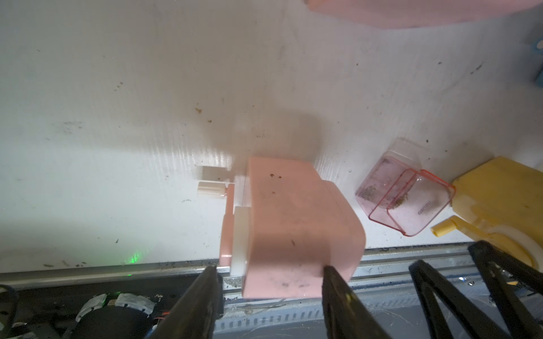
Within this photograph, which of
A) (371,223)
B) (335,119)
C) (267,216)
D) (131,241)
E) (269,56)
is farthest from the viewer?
(371,223)

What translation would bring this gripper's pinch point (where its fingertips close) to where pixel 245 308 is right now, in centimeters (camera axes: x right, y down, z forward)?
(-3.0, 10.8, 13.5)

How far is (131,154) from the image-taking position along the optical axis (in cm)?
13.2

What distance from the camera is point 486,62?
13.9 centimetres

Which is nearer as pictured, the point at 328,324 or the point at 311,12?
the point at 328,324

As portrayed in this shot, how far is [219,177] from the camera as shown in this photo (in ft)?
0.497

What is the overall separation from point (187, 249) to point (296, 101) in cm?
15.9

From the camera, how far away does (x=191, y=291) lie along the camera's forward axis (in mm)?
76

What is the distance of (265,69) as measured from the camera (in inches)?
4.71

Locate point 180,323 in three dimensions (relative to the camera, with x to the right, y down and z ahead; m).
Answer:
(-0.029, 0.047, 0.062)

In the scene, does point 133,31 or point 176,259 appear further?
point 176,259

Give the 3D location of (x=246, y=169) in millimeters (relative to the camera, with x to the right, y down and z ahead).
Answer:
(-19, 0, 151)

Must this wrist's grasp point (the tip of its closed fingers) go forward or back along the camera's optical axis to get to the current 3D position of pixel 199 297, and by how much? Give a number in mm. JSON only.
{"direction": "back", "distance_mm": 22}

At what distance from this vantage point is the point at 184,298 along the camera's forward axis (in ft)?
0.238

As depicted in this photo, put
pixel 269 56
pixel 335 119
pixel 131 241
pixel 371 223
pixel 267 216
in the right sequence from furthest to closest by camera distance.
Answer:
pixel 371 223
pixel 131 241
pixel 335 119
pixel 269 56
pixel 267 216

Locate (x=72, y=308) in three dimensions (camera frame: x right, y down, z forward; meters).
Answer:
(-0.185, 0.122, 0.176)

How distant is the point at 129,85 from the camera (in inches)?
4.45

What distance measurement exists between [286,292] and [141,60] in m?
0.144

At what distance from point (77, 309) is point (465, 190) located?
0.385 metres

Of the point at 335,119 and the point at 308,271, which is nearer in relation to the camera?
the point at 308,271

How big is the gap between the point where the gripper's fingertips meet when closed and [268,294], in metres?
0.011

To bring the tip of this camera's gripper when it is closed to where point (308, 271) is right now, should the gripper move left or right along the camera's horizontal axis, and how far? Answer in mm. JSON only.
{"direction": "right", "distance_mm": 18}

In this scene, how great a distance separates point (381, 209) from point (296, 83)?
15.3 centimetres

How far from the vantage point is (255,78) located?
0.398 feet

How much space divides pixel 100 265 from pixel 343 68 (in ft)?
0.847

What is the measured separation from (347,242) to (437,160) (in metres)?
0.153

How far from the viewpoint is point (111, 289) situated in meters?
0.177
